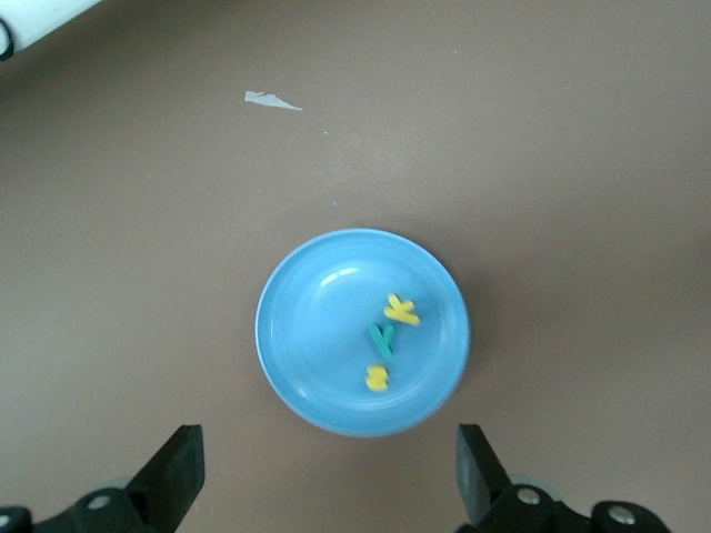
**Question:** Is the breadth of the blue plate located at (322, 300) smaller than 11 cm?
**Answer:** No.

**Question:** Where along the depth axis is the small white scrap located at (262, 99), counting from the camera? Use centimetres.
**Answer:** ~39.3 cm.

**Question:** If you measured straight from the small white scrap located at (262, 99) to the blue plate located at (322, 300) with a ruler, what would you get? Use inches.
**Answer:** ~7.6 in.

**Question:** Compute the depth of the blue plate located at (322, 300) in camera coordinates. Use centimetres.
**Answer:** ~41.1 cm.

